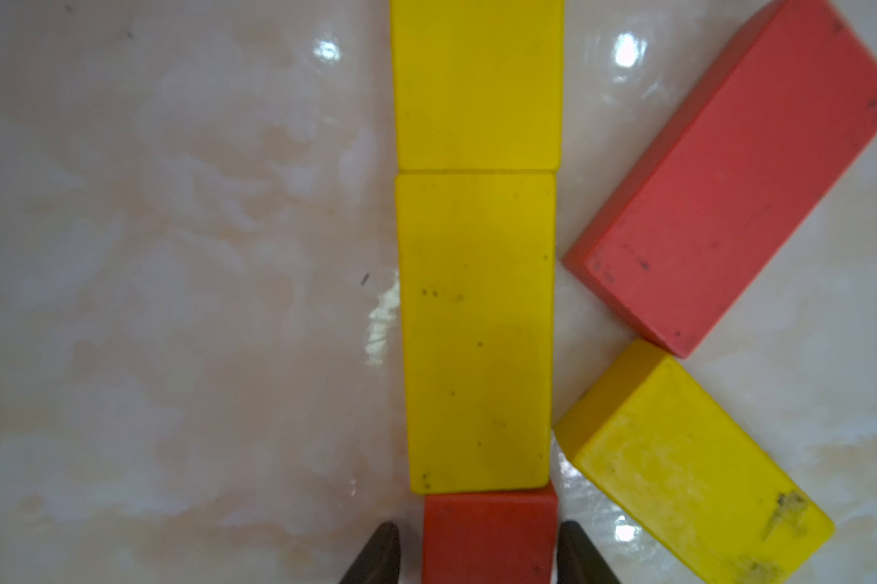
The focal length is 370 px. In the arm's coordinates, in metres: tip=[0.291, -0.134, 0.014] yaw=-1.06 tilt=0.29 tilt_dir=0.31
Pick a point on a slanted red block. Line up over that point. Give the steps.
Slanted red block: at (735, 173)
Going straight down, the gripper lands at: (482, 538)
Gap right in the image ≈ 0.047 m
Gap up in the image ≈ 0.080 m
Image right, in the arm's axes = (cos(yaw), sin(yaw)) = (cos(-1.06), sin(-1.06)) = (0.489, -0.872)
Image up, in the arm's axes = (-sin(yaw), cos(yaw)) = (0.872, 0.489)
Move = gap right · image right + gap up · image up = 0.047 · (0.489, -0.872) + 0.080 · (0.872, 0.489) = (0.093, -0.002) m
New position = tip + move = (0.291, -0.134) + (0.093, -0.002) = (0.384, -0.136) m
Length of the move = √(0.093² + (-0.002)²) = 0.093 m
Lined up before the move (within 0.02 m)? 0.093 ≥ 0.02, so no
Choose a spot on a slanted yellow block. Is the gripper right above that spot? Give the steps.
Slanted yellow block: at (689, 486)
Going straight down, the gripper lands at: (482, 538)
Gap right in the image ≈ 0.046 m
Gap up in the image ≈ 0.018 m
Image right, in the arm's axes = (cos(yaw), sin(yaw)) = (cos(-1.06), sin(-1.06)) = (0.489, -0.872)
Image up, in the arm's axes = (-sin(yaw), cos(yaw)) = (0.872, 0.489)
Move = gap right · image right + gap up · image up = 0.046 · (0.489, -0.872) + 0.018 · (0.872, 0.489) = (0.038, -0.031) m
New position = tip + move = (0.291, -0.134) + (0.038, -0.031) = (0.329, -0.165) m
Length of the move = √(0.038² + (-0.031)²) = 0.049 m
Lined up (within 0.02 m)? 0.049 ≥ 0.02, so no
